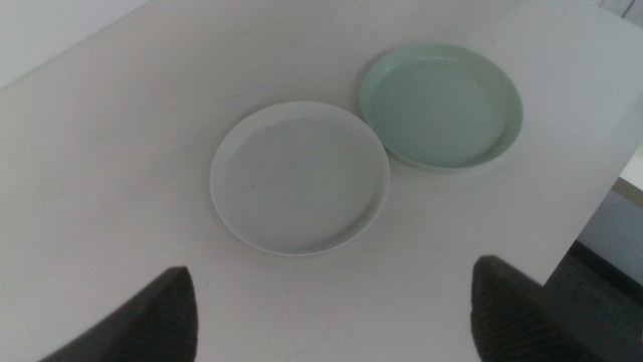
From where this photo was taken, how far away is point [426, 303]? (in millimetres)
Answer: Close to 426 mm.
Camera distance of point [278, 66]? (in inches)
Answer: It's roughly 23.5 in from the lens.
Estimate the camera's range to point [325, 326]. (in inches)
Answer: About 16.4 in from the camera.
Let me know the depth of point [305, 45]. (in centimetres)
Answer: 62.0 cm, roughly.
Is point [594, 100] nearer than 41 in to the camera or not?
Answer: yep
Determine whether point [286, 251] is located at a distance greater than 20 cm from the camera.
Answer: yep
